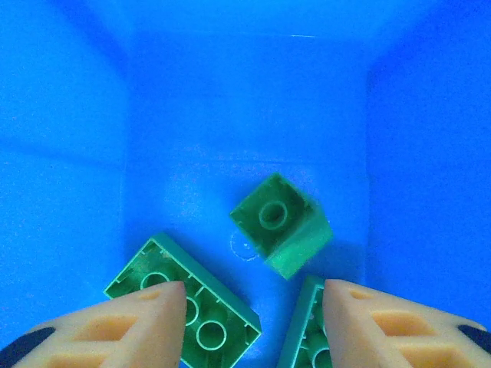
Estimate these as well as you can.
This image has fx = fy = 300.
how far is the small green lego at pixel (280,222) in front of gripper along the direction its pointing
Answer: Estimated 4.8 cm.
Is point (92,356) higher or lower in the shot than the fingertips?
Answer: Point (92,356) is lower in the shot.
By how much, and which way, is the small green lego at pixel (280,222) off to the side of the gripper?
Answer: Estimate: 1.2 cm right.
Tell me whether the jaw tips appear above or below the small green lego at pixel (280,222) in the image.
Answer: In the image, the jaw tips are below the small green lego at pixel (280,222).
